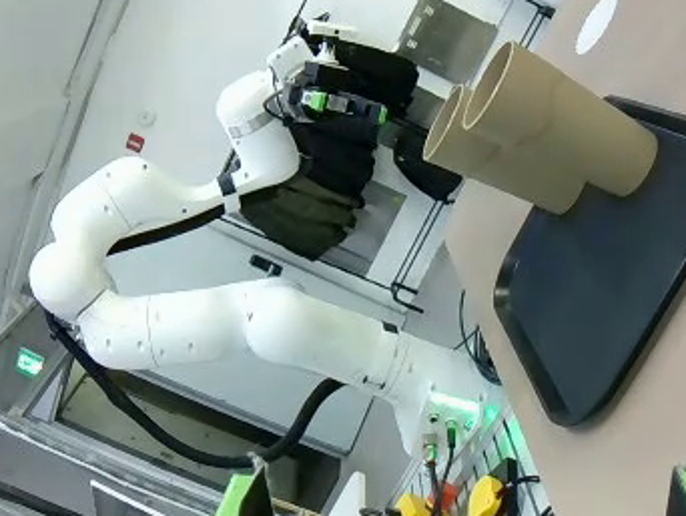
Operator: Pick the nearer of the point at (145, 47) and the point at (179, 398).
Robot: the point at (145, 47)
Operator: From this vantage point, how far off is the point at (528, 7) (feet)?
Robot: 13.5 feet
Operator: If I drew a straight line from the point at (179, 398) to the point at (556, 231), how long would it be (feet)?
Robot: 15.9 feet
